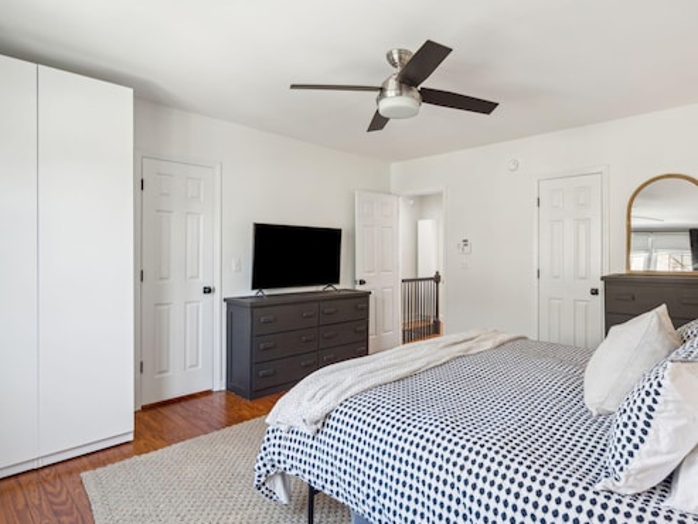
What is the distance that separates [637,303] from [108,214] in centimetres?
378

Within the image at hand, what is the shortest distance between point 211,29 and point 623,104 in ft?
10.0

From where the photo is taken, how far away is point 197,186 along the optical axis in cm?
397

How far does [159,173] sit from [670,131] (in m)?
4.23

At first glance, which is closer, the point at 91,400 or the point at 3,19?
the point at 3,19

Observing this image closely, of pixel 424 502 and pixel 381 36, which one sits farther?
pixel 381 36

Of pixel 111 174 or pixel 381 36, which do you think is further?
pixel 111 174

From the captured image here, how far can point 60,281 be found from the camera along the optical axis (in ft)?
9.03

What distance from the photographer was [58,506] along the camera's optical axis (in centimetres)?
235

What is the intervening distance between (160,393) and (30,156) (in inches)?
81.6

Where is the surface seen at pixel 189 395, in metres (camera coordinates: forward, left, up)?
(3.97, 1.38, -1.16)

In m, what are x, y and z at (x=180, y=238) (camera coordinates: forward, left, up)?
(3.89, 1.43, 0.20)

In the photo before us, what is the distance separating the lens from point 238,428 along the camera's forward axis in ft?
10.6

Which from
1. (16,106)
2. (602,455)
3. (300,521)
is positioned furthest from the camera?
(16,106)

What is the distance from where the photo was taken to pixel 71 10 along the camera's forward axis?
2.26 meters

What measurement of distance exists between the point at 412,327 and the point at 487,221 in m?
2.77

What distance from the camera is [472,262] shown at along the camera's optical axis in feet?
15.9

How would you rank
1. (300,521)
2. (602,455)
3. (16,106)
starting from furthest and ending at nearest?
(16,106) → (300,521) → (602,455)

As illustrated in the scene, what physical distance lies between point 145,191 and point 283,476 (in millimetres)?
2582

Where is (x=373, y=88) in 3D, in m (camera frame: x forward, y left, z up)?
(2.35, -0.14, 0.94)

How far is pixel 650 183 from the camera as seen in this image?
352cm

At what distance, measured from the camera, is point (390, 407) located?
1.75 metres

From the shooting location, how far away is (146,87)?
3.28 meters
